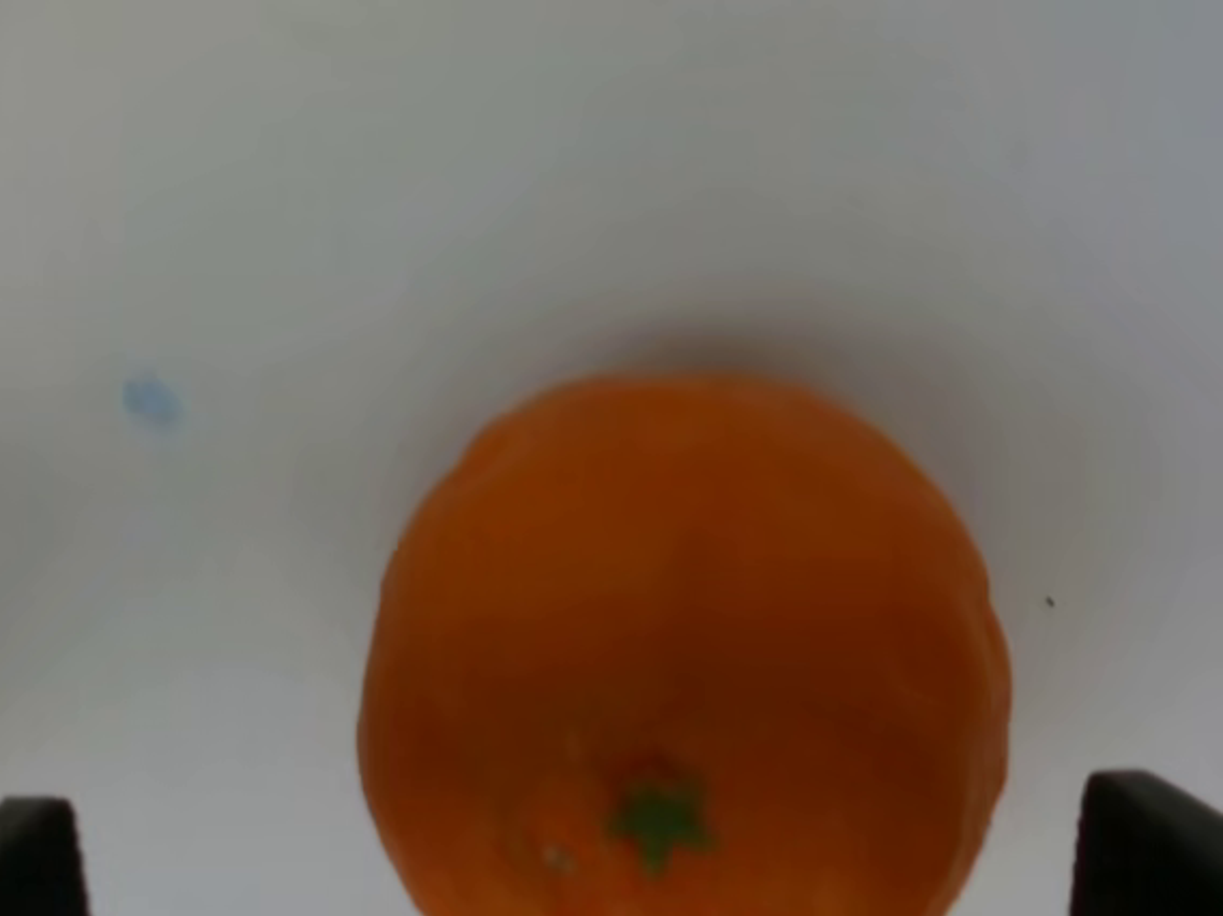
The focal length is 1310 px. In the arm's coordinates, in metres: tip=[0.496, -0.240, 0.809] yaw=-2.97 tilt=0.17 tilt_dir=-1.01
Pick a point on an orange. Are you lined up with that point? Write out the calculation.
Orange: at (688, 691)
Where the gripper would land: (568, 785)
Offset right in the image ≈ 0.012 m
Offset up in the image ≈ 0.010 m
Image right, in the arm's axes = (cos(yaw), sin(yaw)) = (cos(-2.97), sin(-2.97)) = (-0.985, -0.171)
Image up, in the arm's axes = (-sin(yaw), cos(yaw)) = (0.171, -0.985)
Move = offset right * image right + offset up * image up = 0.012 * (-0.985, -0.171) + 0.010 * (0.171, -0.985) = (-0.010, -0.012) m
Target = tip + move = (0.496, -0.240) + (-0.010, -0.012) = (0.486, -0.252) m
Distance to move = sqrt((-0.010)^2 + (-0.012)^2) = 0.016 m
Lined up (within 0.02 m)? 0.016 < 0.02, so yes
